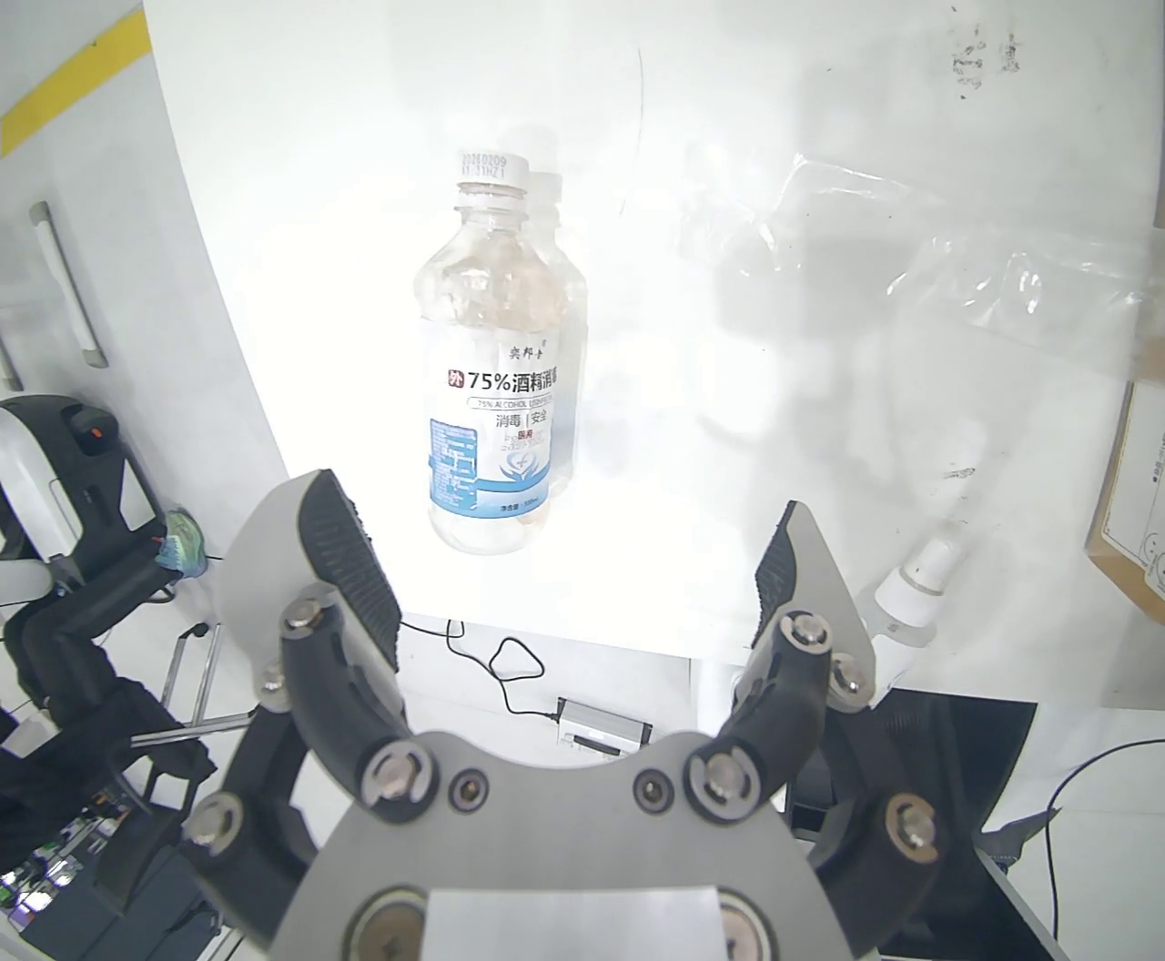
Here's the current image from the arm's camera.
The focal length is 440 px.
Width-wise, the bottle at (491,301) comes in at 0.06 metres.
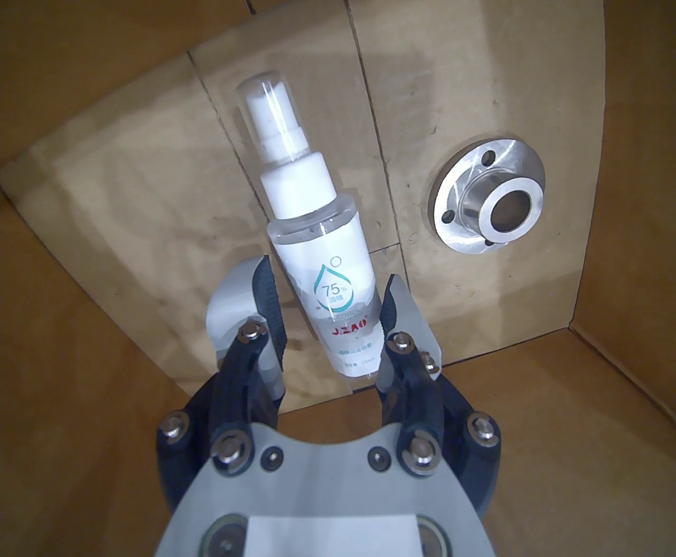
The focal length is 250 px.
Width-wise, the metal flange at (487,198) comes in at 0.06 metres.
